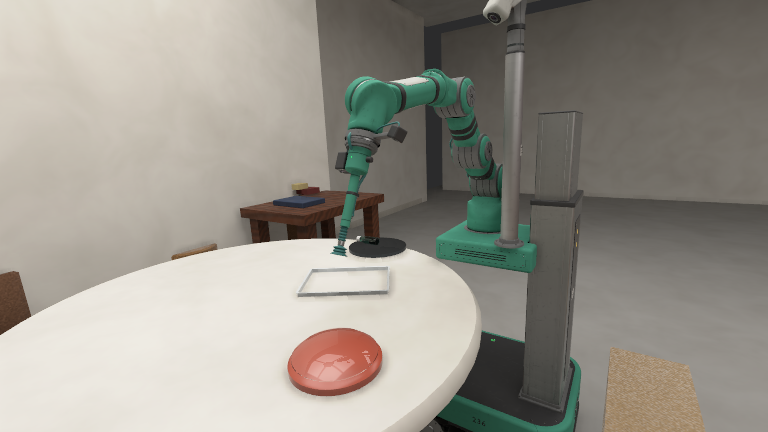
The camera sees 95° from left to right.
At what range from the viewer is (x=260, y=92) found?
2.365 meters

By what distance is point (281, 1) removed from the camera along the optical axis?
244.3 cm

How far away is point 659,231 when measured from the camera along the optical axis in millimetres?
4020

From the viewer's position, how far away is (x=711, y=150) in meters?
5.273

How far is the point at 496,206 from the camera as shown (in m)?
1.231

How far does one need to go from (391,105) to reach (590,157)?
659.0 centimetres

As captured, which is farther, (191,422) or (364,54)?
(364,54)

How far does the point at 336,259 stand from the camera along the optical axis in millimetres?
1315

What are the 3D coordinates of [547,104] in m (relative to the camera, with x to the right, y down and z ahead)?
(2.947, -2.009, 6.357)

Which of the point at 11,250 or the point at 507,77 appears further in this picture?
the point at 11,250

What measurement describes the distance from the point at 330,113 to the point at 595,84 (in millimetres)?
4595

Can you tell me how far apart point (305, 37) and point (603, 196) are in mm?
5740

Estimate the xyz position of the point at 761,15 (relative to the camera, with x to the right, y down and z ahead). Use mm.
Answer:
(5061, -2688, 4729)

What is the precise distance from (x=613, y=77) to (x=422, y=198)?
3.668 m

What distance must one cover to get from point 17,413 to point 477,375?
128.6 cm

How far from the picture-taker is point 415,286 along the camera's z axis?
104.6 cm

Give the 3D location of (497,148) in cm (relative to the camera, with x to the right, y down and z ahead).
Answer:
(225.4, -134.0, 700.3)

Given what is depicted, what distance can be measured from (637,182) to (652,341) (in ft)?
16.052

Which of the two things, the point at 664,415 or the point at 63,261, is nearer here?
the point at 664,415

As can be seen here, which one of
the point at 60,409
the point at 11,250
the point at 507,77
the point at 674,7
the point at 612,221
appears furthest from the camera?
the point at 674,7

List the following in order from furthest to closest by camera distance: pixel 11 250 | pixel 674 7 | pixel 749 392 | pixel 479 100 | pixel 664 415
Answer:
pixel 479 100
pixel 674 7
pixel 749 392
pixel 11 250
pixel 664 415

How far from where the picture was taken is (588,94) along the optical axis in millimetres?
5984

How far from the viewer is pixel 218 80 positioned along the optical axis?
6.949 feet
